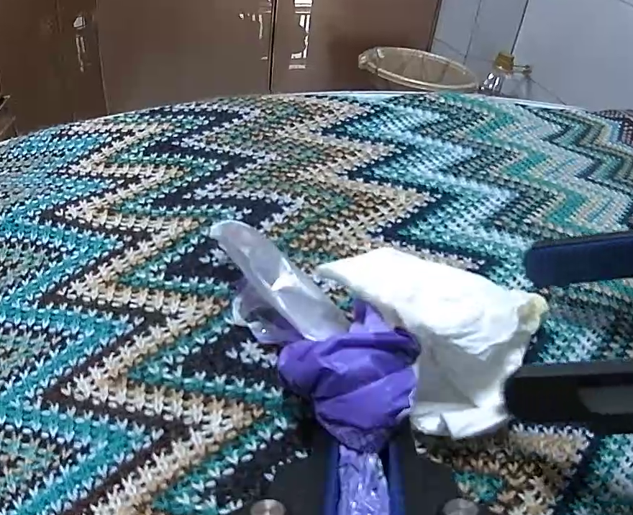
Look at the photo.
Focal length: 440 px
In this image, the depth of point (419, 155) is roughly 23.0 cm.
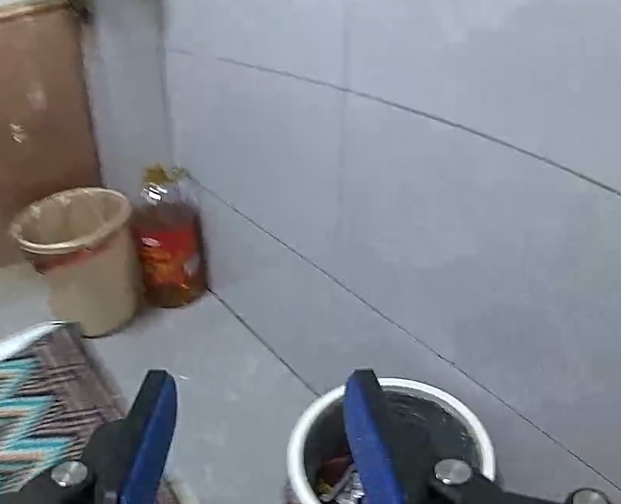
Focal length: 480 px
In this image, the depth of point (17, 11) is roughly 86.0 cm.
